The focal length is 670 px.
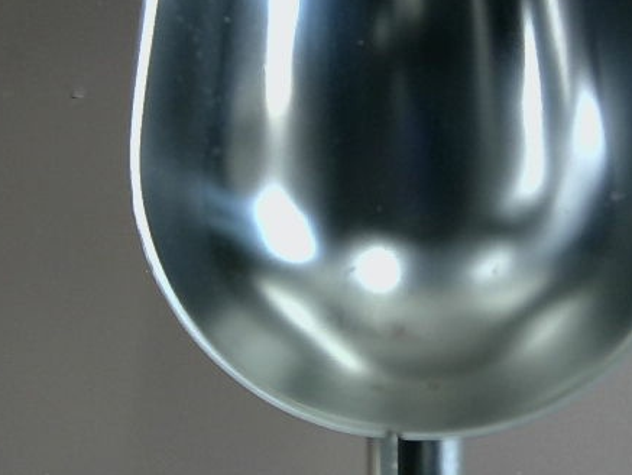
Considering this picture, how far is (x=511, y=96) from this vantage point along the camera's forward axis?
0.431 ft

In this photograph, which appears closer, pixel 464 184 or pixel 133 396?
pixel 464 184

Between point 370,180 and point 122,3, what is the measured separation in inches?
9.78

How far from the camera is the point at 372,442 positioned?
118 mm

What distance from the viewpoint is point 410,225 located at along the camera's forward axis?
0.437 feet

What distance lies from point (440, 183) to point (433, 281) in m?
0.02

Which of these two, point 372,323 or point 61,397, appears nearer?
point 372,323

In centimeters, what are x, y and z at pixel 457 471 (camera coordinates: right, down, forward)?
(2.5, 4.2, 11.8)

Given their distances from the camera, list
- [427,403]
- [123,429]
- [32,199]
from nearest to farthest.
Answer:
[427,403] < [32,199] < [123,429]

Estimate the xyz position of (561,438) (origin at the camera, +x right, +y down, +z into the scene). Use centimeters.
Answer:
(14.2, 11.6, 38.0)

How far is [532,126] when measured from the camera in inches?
5.18

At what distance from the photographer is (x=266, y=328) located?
0.13 m

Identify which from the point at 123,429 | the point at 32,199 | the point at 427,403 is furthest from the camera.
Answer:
the point at 123,429

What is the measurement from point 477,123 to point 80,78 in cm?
26.1

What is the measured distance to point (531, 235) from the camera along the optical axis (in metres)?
0.13

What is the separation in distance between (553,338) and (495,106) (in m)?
0.05

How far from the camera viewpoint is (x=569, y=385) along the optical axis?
124 mm

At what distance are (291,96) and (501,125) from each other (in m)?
0.04

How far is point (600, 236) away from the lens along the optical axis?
0.13 m

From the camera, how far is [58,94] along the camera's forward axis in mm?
340

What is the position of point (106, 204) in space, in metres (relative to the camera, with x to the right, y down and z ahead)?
(-0.107, -0.017, 0.350)

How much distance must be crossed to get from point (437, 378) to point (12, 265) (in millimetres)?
290

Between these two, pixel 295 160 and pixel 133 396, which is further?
pixel 133 396
